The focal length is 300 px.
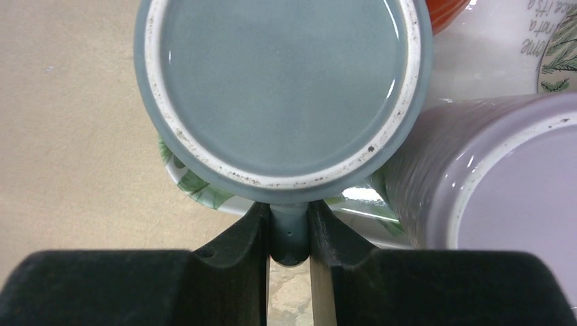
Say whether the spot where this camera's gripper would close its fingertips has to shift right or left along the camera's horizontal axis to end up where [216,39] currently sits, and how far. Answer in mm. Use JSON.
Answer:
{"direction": "left", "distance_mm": 24}

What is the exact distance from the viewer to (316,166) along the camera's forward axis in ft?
0.32

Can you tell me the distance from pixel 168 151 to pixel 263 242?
0.422 feet

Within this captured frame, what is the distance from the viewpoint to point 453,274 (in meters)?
0.03

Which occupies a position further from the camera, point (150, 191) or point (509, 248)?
point (150, 191)

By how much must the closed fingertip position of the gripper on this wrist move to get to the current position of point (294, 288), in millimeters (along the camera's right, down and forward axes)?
(2, 75, 71)

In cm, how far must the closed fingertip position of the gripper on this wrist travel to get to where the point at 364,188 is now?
6.8

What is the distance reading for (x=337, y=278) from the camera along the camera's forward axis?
0.152ft

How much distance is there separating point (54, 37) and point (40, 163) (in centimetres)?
8.4

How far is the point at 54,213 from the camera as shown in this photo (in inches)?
8.16

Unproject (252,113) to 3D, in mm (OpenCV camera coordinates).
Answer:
(-14, -18, 98)

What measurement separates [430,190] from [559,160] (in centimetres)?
4.5

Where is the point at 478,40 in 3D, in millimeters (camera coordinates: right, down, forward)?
(111, -77, 176)

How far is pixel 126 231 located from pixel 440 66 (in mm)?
238

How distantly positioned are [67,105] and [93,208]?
71 mm

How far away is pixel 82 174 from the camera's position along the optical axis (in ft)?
0.66

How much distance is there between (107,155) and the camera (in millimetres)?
198

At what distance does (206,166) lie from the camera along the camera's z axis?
0.325 ft

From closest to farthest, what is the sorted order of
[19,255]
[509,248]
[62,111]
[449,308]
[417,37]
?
[449,308] < [417,37] < [509,248] < [62,111] < [19,255]

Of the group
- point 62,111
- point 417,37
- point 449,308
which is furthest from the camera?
point 62,111

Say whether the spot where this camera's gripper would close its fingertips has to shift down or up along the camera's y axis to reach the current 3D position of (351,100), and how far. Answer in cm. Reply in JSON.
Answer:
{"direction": "up", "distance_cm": 3.7}

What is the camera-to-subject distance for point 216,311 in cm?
4.3

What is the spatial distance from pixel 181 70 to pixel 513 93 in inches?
7.66

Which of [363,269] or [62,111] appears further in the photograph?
[62,111]

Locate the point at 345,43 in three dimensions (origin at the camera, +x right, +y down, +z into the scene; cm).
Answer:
(1.6, -4.0, 9.4)

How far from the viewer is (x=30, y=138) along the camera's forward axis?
0.642ft

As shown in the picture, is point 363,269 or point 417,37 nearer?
point 363,269
